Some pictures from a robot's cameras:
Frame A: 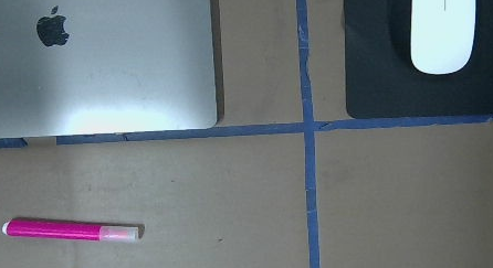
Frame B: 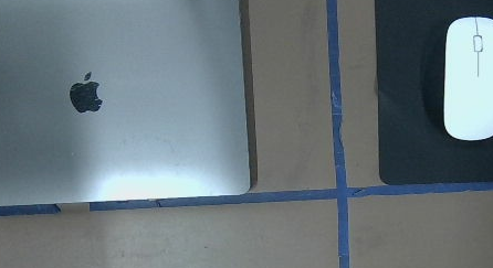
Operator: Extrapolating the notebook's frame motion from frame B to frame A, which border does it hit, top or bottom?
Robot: top
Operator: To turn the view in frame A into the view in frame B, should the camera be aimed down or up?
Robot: up
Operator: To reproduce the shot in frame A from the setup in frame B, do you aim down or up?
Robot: down
